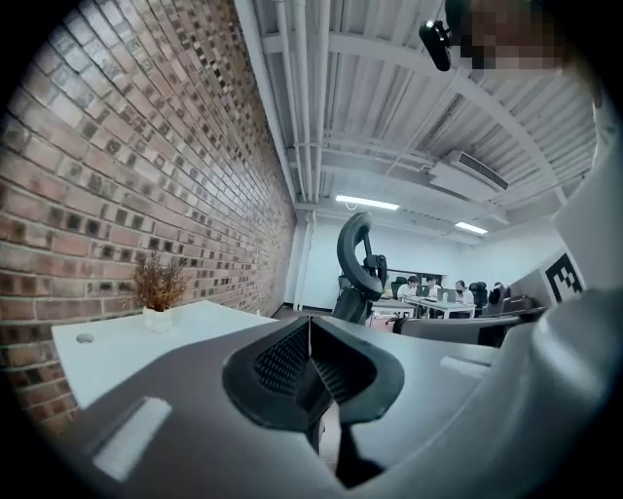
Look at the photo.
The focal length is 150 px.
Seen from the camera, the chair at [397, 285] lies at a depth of 3.25 m.
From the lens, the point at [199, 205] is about 0.65 m away.
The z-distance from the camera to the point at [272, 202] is 1.83 m.
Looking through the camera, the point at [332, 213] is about 3.45 m away.
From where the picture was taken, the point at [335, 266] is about 3.79 m away.
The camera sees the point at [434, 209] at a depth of 3.15 m.
